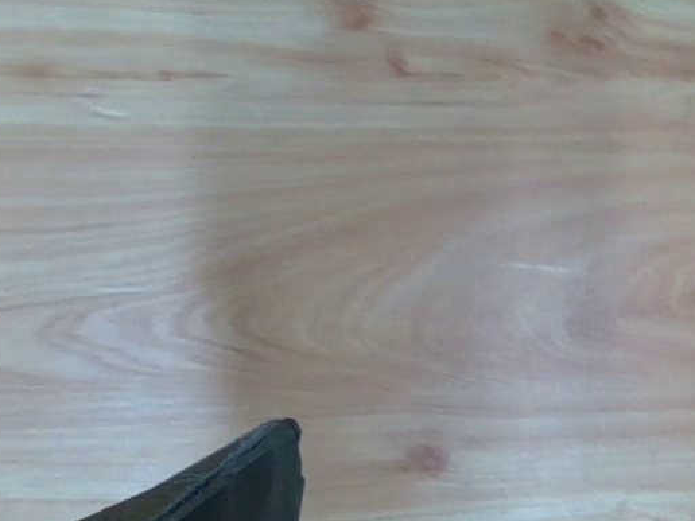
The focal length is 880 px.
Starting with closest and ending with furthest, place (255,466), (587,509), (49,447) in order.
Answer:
(255,466), (49,447), (587,509)

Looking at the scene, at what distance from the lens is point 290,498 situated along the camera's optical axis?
0.144 m

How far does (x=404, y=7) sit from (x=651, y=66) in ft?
0.314

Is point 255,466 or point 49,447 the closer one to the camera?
point 255,466

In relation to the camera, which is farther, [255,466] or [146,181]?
[146,181]

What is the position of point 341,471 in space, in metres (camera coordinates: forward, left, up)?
(0.318, 0.001, -0.076)

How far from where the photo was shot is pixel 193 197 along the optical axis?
12.21 inches

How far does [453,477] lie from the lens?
0.322 metres

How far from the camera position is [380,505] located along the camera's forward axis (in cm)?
32.0

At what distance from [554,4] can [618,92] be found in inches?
1.57

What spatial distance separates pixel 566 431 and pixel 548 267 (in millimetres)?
64

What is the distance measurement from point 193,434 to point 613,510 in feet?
0.532

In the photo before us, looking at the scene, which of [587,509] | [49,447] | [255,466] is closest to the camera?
[255,466]

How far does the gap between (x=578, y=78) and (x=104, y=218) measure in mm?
172

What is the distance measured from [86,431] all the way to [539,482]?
0.529 ft

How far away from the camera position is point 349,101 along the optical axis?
0.315 metres

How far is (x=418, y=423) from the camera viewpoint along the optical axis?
320mm

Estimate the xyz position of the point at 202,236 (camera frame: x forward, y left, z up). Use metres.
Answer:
(0.311, 0.046, 0.007)

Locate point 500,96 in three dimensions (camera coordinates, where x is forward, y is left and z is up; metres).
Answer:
(0.320, -0.056, 0.060)

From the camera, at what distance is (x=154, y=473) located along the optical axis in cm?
31.1

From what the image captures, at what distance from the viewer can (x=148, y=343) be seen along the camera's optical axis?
31.0 cm

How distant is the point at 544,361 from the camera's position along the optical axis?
32.5cm

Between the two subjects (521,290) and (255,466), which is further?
(521,290)
